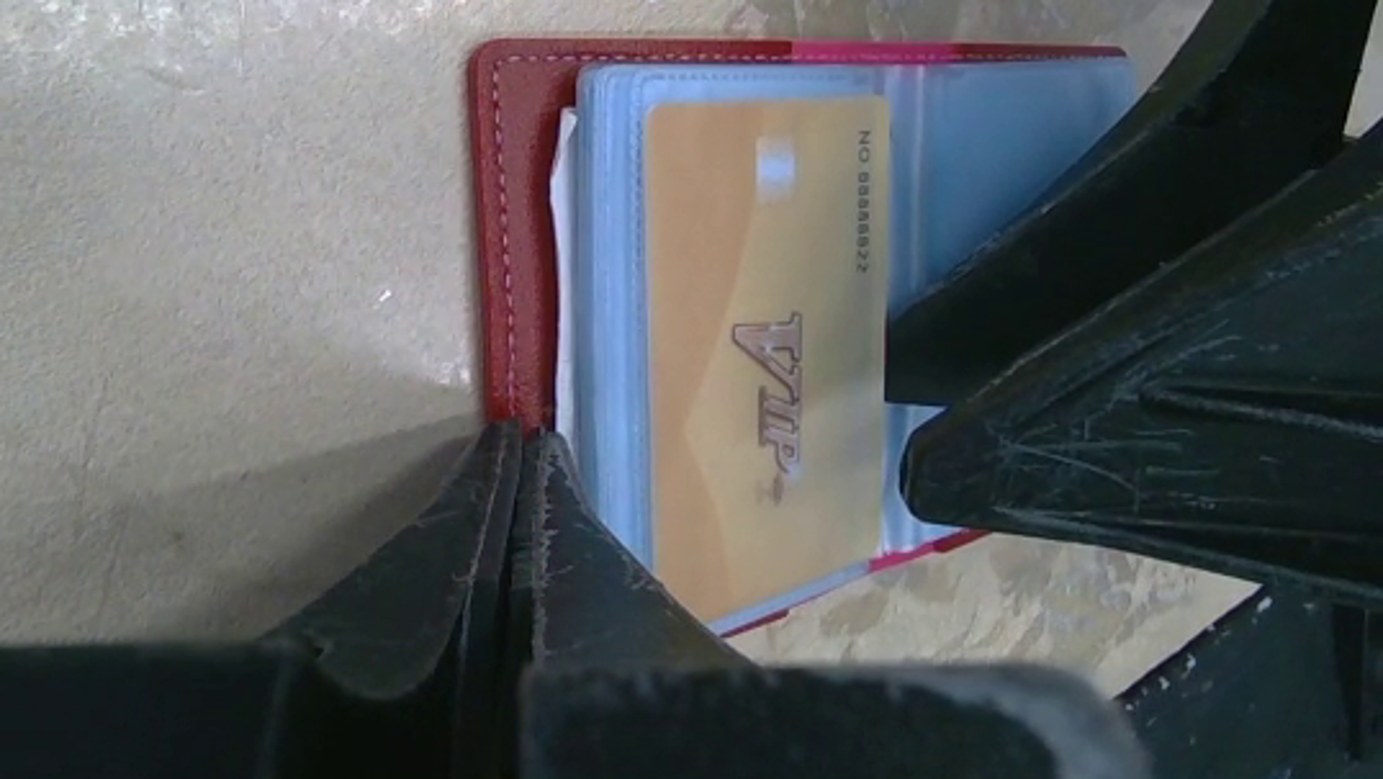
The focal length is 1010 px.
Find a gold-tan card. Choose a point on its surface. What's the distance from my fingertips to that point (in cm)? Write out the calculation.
Where the fingertips would meet: at (521, 452), depth ≈ 14.8 cm
Gold-tan card: at (769, 214), depth ≈ 16.1 cm
Ahead = object depth − fingertip depth = 16.1 − 14.8 = 1.3 cm
Right of the fingertips ≈ 3.9 cm
Down from the fingertips ≈ -3.6 cm
Distance = √(ahead² + right² + down²) = √(1.3² + 3.9² + (-3.6)²) = 5.5 cm
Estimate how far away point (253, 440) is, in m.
0.133
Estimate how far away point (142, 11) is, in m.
0.119
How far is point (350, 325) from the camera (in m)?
0.138
